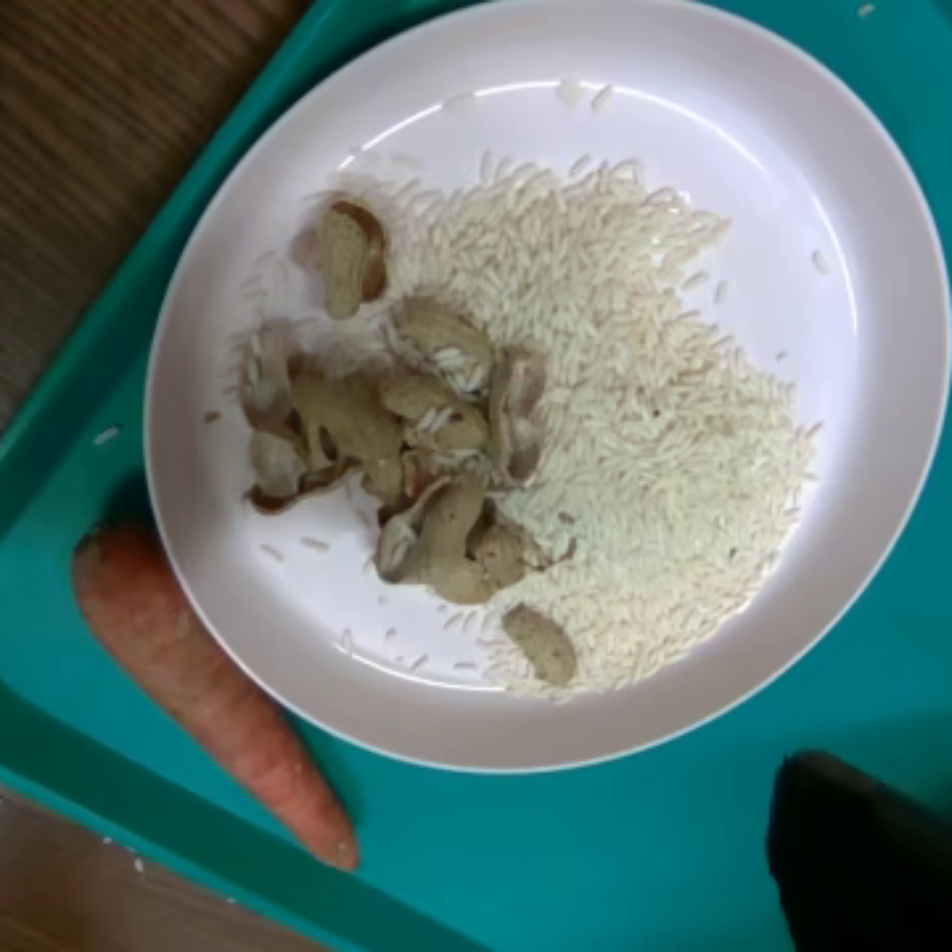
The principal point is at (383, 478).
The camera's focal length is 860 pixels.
Locate the orange carrot relative to the gripper fingertips. Express the answer as x, y, z in cm on the camera axes x right, y down, z forward. Answer: (-5.4, -0.2, 10.1)
